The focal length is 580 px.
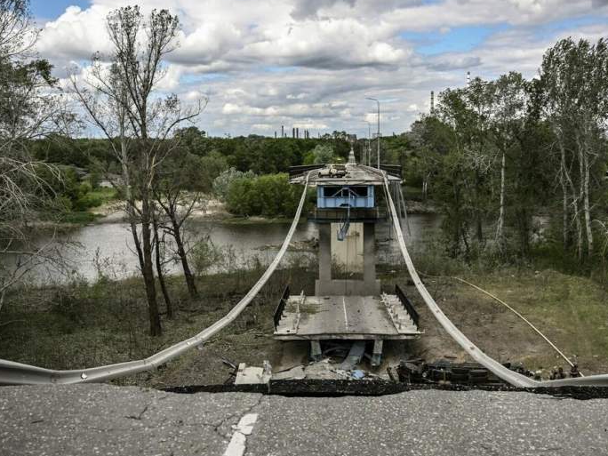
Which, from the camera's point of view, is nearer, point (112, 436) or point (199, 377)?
point (112, 436)

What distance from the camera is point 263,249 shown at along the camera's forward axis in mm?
40794

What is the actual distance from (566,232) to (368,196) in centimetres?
1495

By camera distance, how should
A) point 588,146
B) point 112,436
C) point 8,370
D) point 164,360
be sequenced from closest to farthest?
point 112,436 → point 8,370 → point 164,360 → point 588,146

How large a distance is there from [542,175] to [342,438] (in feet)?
103

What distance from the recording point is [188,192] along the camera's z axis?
2733cm

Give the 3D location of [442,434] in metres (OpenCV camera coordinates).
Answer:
(0.79, 1.17, 3.25)

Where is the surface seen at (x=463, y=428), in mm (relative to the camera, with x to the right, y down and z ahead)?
(923, 1163, 3299)

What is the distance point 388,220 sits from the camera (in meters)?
25.4

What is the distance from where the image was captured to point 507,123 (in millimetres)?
30640

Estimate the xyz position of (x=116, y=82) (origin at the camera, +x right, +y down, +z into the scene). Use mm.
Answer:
(-5894, -4590, 18783)

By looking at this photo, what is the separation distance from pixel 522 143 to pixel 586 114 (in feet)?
14.5

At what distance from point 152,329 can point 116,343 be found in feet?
4.84

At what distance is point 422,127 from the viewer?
5497cm

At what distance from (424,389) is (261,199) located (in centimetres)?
5909

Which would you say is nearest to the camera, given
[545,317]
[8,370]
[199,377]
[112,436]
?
[112,436]

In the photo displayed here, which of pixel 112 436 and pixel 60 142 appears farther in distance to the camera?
pixel 60 142

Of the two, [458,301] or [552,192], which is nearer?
[458,301]

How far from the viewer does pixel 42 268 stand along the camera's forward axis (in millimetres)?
27598

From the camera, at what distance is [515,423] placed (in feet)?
11.0

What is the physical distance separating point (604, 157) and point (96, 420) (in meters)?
30.2

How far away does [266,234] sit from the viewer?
52209 millimetres

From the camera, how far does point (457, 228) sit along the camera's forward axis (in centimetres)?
3462
